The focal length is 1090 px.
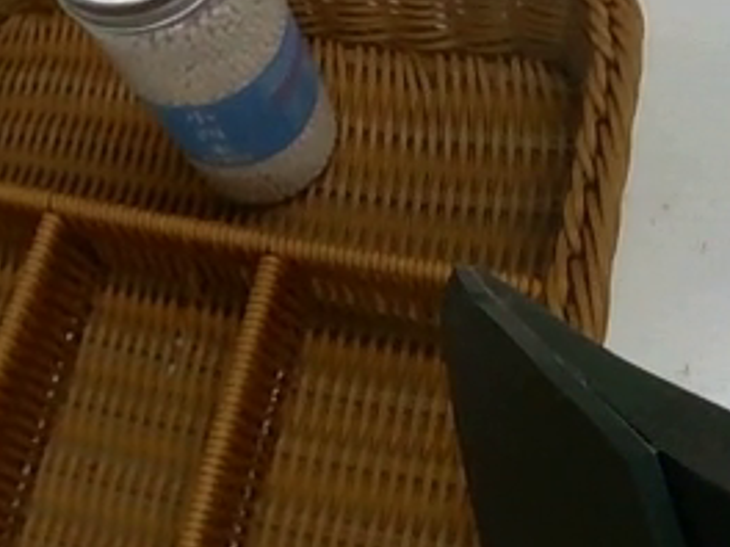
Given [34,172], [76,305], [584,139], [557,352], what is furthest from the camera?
[34,172]

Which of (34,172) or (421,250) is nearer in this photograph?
(421,250)

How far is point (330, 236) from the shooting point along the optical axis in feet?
1.352

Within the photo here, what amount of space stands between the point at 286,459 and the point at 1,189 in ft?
0.457

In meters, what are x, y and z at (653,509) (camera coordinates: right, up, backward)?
(0.020, -0.016, -0.082)

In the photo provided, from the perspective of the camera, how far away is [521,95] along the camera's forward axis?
16.35 inches

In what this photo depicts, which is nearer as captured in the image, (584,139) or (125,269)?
(584,139)

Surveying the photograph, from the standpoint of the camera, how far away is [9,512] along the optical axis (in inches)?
15.06

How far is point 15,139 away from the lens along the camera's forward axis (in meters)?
0.450

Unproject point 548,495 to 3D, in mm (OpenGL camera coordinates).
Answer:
(17, -20, -107)

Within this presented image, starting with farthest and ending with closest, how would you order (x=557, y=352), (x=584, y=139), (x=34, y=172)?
(x=34, y=172)
(x=584, y=139)
(x=557, y=352)

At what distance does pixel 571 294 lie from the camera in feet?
1.107

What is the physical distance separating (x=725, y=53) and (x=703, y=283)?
9.3 centimetres

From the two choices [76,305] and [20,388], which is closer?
[20,388]

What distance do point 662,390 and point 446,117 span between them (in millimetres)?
323

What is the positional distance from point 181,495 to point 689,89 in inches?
9.40

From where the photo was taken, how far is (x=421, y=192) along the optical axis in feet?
1.355

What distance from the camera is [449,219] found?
1.332 feet

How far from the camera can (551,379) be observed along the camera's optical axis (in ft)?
0.343

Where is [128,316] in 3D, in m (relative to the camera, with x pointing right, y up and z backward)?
(-0.091, -0.016, -0.414)

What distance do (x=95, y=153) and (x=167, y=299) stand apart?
7.8 cm

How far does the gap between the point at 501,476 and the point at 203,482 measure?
0.220 metres

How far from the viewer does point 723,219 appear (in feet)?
1.315
